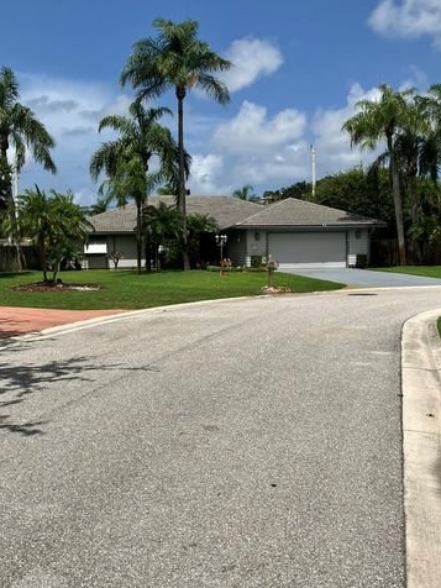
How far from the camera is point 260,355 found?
10.1 metres

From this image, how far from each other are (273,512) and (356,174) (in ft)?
234

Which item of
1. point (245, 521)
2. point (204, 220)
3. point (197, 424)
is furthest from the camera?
point (204, 220)

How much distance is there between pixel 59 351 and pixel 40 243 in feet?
53.2

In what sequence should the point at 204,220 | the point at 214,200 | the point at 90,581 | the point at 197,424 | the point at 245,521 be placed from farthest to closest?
the point at 214,200 > the point at 204,220 > the point at 197,424 > the point at 245,521 > the point at 90,581

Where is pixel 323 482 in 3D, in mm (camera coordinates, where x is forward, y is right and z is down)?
(4741, 739, 1360)

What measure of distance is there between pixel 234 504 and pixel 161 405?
276cm

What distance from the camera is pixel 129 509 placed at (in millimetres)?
4187

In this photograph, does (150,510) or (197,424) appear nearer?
(150,510)

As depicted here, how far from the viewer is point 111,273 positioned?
37151mm

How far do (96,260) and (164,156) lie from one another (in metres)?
13.6

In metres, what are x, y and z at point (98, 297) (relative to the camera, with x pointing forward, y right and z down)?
(21.87, -4.09, 0.10)

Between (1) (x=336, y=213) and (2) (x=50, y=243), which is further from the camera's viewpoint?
(1) (x=336, y=213)

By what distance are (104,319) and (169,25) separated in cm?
2294

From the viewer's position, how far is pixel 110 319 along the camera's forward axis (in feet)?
52.7

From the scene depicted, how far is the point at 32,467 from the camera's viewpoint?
4.96m

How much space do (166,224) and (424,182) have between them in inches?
1304

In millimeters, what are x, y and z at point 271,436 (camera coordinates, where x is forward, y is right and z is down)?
(5860, 451, 1274)

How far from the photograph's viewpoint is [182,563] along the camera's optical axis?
11.4ft

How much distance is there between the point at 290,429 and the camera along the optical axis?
610cm

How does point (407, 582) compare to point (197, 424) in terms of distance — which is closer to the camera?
point (407, 582)

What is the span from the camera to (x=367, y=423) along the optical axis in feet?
21.0

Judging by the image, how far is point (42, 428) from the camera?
6092 millimetres
